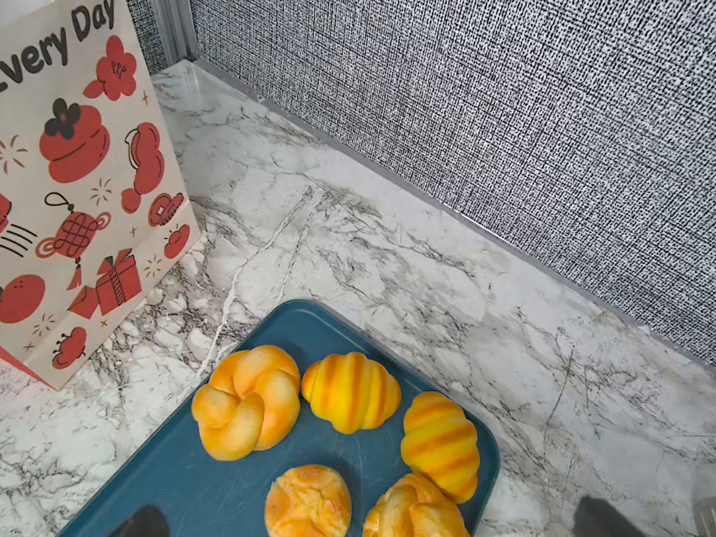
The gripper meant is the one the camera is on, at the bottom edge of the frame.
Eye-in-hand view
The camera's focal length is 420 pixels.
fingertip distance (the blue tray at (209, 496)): 31.1 centimetres
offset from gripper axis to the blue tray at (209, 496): left 13.8 centimetres, then down 21.2 centimetres
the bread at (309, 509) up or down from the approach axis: down
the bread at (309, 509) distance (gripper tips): 25.4 centimetres
